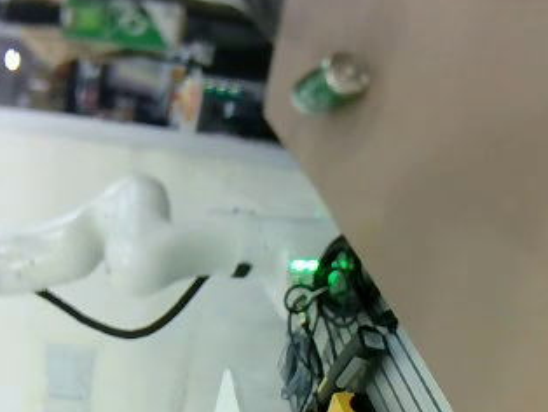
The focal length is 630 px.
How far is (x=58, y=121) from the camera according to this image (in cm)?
190.2

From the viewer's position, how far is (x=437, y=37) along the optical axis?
21.93 inches

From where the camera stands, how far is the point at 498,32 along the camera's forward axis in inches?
18.11

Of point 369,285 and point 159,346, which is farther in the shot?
point 159,346

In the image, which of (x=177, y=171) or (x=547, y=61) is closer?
(x=547, y=61)

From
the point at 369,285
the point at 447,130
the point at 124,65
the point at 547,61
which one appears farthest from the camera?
the point at 124,65

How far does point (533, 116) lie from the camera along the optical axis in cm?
40.9

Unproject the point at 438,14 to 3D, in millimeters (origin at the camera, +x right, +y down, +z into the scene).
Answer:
(152, -179, 561)

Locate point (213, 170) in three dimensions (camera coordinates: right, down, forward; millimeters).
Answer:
(-196, -119, 2075)

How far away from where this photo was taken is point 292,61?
1043mm

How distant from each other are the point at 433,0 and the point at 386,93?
0.119 meters

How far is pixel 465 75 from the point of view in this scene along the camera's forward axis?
0.504m

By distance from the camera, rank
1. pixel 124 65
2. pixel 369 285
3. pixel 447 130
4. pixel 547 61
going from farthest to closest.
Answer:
1. pixel 124 65
2. pixel 369 285
3. pixel 447 130
4. pixel 547 61

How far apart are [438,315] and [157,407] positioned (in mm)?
1953

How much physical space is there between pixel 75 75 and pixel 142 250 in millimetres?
1099

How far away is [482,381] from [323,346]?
0.697m

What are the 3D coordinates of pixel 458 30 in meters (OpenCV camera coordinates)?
(0.158, -0.154, 0.522)

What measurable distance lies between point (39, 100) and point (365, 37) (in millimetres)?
1449

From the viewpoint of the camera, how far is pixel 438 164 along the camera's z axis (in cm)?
53.0

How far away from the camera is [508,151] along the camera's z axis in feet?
1.417

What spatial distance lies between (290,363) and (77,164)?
1.055m

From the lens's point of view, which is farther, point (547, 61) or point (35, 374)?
point (35, 374)

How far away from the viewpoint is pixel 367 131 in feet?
2.284
